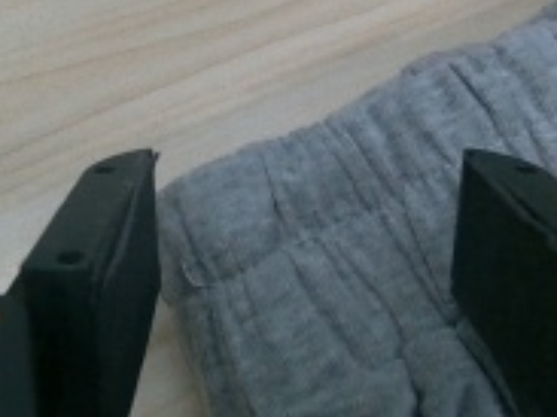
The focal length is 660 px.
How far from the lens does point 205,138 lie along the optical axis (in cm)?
15.1

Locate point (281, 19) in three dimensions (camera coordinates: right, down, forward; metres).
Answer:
(0.001, -0.048, 0.165)

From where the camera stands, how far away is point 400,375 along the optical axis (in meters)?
0.098

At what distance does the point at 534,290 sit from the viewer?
0.078 metres

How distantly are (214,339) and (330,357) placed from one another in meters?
0.017

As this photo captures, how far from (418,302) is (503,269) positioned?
2.0 centimetres

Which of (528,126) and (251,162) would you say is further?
(528,126)

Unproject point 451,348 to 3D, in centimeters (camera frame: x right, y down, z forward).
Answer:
(2.5, 2.0, 9.9)

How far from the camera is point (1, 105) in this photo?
0.474ft

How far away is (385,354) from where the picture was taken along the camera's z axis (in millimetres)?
99

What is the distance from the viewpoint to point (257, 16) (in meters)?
0.164

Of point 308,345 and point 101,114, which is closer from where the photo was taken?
point 308,345

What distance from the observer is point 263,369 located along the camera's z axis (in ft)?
0.318

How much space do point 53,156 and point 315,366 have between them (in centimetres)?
7.9

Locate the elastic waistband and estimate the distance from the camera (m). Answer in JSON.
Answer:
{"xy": [311, 181], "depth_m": 0.110}

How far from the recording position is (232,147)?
152 millimetres

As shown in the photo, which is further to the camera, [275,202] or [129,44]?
[129,44]

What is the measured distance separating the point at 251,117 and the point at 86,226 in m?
0.082
